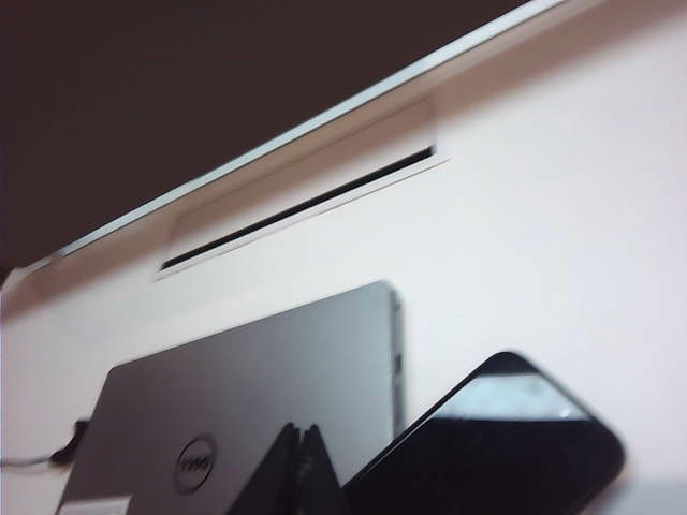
The surface at [427, 358] has a depth from the camera of 0.322 meters.
Given the surface at [101, 118] and the surface at [356, 321], the farther one from the lens is the surface at [101, 118].
The distance of the surface at [45, 445] from the surface at [427, 358] is about 0.444 meters.
From the surface at [356, 321] to the surface at [286, 246] it is 0.165 meters.
The distance between the lens and the surface at [45, 445] is 0.520 meters.
The camera sees the surface at [318, 497] at a depth of 0.078 meters.
The surface at [625, 246] sits 0.292 meters from the camera.
